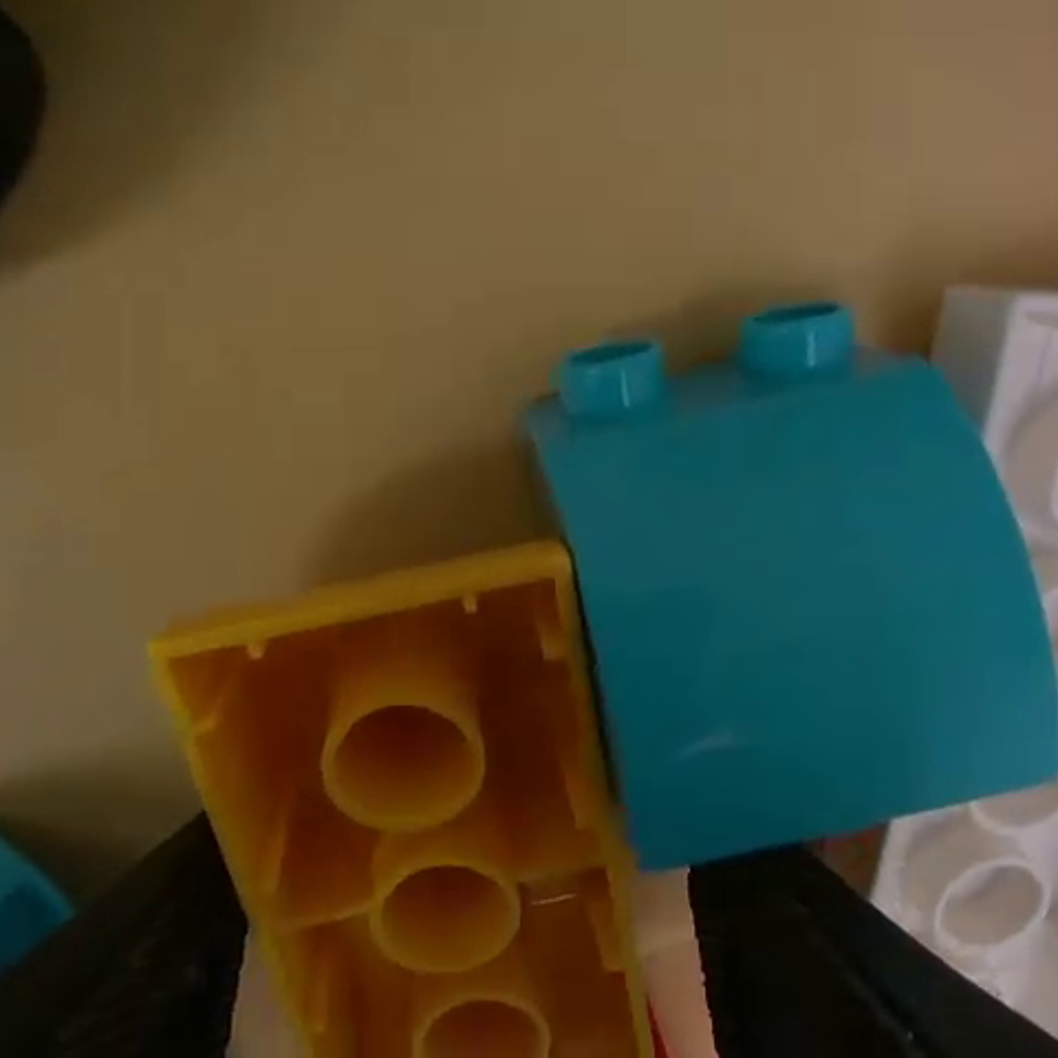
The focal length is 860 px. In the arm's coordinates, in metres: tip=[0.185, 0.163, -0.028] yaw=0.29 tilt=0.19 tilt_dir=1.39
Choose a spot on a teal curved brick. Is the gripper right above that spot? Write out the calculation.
Teal curved brick: pixel (805, 594)
Spot straight below the gripper: (473, 849)
Error right in the picture ≈ 0.023 m
Error up in the picture ≈ 0.037 m
Picture right, in the arm's axes = (cos(yaw), sin(yaw)) = (cos(0.29), sin(0.29)) = (0.958, 0.286)
Picture up, in the arm's axes = (-sin(yaw), cos(yaw)) = (-0.286, 0.958)
Move = error right · picture right + error up · picture up = 0.023 · (0.958, 0.286) + 0.037 · (-0.286, 0.958) = (0.011, 0.042) m
Goal = tip + move = (0.185, 0.163) + (0.011, 0.042) = (0.196, 0.205) m
Length of the move = √(0.011² + 0.042²) = 0.043 m
Lined up (within 0.02 m)? 0.043 ≥ 0.02, so no
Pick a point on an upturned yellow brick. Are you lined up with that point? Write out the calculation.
Upturned yellow brick: pixel (402, 761)
Spot straight below the gripper: (473, 849)
Error right in the picture ≈ -0.007 m
Error up in the picture ≈ 0.021 m
Picture right, in the arm's axes = (cos(yaw), sin(yaw)) = (cos(0.29), sin(0.29)) = (0.958, 0.286)
Picture up, in the arm's axes = (-sin(yaw), cos(yaw)) = (-0.286, 0.958)
Move = error right · picture right + error up · picture up = -0.007 · (0.958, 0.286) + 0.021 · (-0.286, 0.958) = (-0.013, 0.018) m
Goal = tip + move = (0.185, 0.163) + (-0.013, 0.018) = (0.172, 0.181) m
Length of the move = √((-0.013)² + 0.018²) = 0.022 m
Lined up (within 0.02 m)? 0.022 ≥ 0.02, so no
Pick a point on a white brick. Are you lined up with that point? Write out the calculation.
White brick: pixel (1034, 884)
Spot straight below the gripper: (473, 849)
Error right in the picture ≈ 0.059 m
Error up in the picture ≈ -0.002 m
Picture right, in the arm's axes = (cos(yaw), sin(yaw)) = (cos(0.29), sin(0.29)) = (0.958, 0.286)
Picture up, in the arm's axes = (-sin(yaw), cos(yaw)) = (-0.286, 0.958)
Move = error right · picture right + error up · picture up = 0.059 · (0.958, 0.286) + (-0.002) · (-0.286, 0.958) = (0.057, 0.015) m
Goal = tip + move = (0.185, 0.163) + (0.057, 0.015) = (0.242, 0.178) m
Length of the move = √(0.057² + 0.015²) = 0.059 m
Lined up (within 0.02 m)? 0.059 ≥ 0.02, so no
